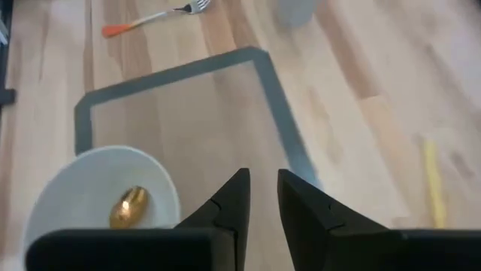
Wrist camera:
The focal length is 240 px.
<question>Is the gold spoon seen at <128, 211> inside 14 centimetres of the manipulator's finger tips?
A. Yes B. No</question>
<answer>B. No</answer>
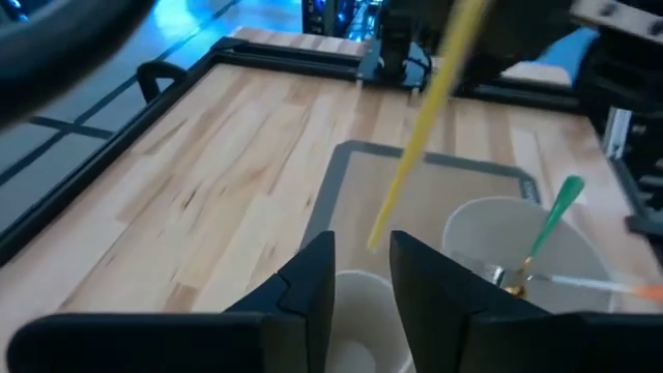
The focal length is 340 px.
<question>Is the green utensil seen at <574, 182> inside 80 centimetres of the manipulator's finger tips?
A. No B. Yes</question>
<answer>B. Yes</answer>
